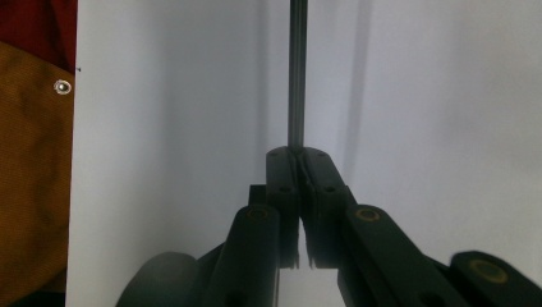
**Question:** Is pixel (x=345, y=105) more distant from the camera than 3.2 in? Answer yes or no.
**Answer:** yes

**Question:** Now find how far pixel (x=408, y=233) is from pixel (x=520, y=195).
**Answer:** 2.6 in

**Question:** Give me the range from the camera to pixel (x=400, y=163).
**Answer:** 6.2 in

